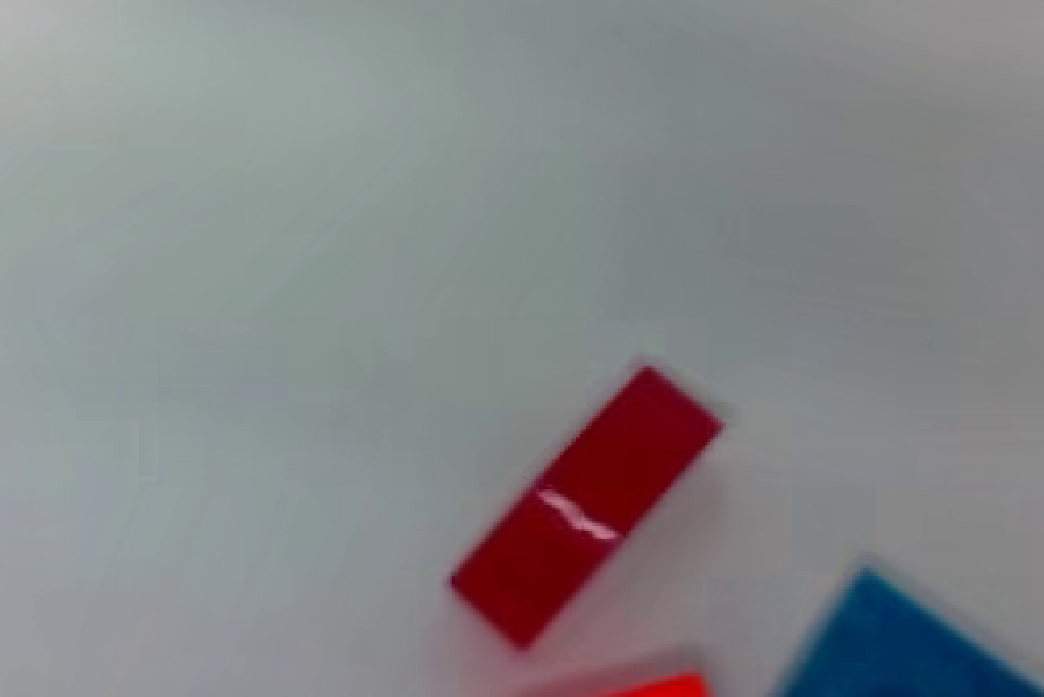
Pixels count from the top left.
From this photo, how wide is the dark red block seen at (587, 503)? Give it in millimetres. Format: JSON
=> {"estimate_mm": 15}
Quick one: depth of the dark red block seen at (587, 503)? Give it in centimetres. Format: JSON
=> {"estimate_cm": 23.9}
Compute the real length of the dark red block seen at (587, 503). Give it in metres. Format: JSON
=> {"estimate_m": 0.047}
